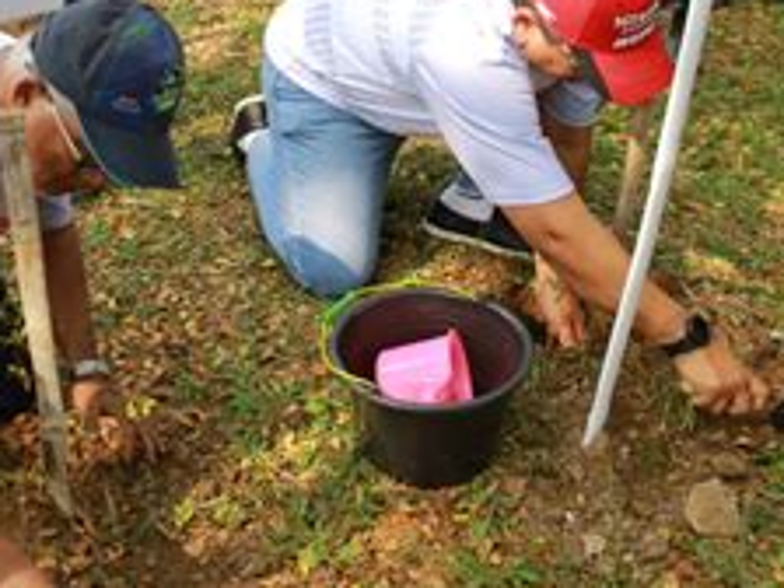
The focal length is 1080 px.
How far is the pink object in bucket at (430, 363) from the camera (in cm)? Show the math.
Endpoints: (374, 368), (470, 369)
Actual size ≈ 20.6 cm
Apparent size = √((470 − 374)² + (369 − 368)²) = 96 px
Distance = focal length × actual size ÷ apparent size = 1080 × 20.6 ÷ 96 = 231.8 cm
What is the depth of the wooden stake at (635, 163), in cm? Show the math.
Endpoints: (644, 107), (624, 238)
Actual size ≈ 29.2 cm
Apparent size = √((644 − 624)² + (238 − 107)²) = 133 px
Distance = focal length × actual size ÷ apparent size = 1080 × 29.2 ÷ 133 = 237.1 cm
